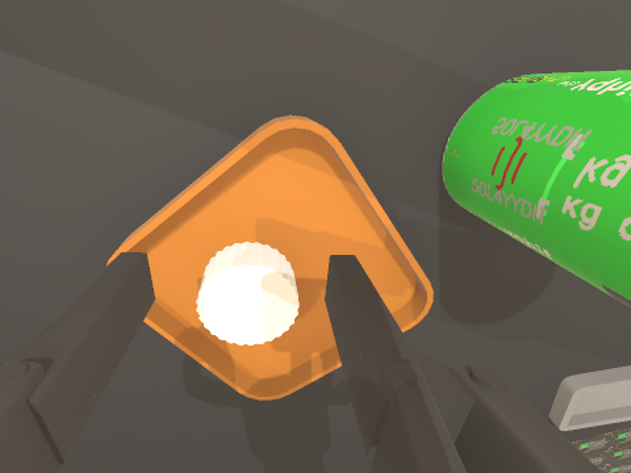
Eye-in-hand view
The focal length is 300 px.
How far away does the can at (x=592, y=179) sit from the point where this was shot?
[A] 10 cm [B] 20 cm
A
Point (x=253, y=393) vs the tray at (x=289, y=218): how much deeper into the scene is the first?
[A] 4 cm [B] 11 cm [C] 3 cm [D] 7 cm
A
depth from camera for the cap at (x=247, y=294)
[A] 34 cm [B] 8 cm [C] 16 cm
C
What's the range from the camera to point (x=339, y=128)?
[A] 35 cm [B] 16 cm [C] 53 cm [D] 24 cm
B
